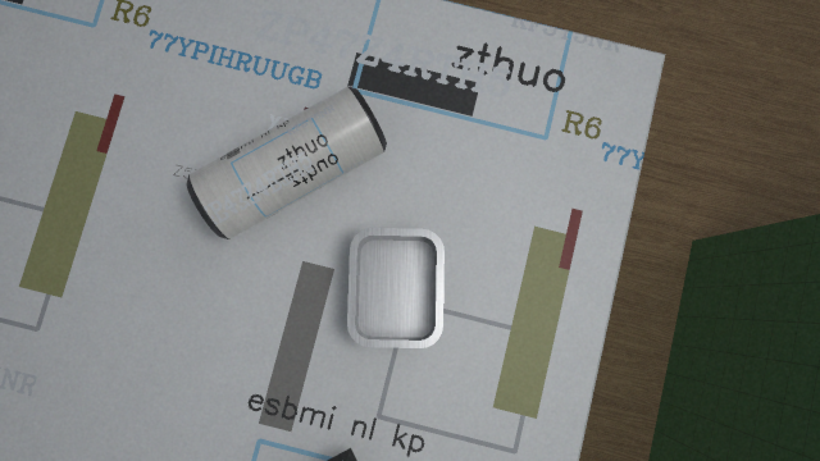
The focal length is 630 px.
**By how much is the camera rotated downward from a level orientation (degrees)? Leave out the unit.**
83

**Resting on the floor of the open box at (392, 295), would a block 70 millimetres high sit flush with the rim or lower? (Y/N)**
N

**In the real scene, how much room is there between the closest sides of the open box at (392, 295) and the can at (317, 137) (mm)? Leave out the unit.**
43

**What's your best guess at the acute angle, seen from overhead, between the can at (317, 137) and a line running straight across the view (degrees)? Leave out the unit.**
30

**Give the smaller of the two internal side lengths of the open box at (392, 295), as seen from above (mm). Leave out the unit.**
54

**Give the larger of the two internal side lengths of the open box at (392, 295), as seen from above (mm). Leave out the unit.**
70

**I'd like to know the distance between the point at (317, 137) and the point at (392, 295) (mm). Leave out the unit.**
125

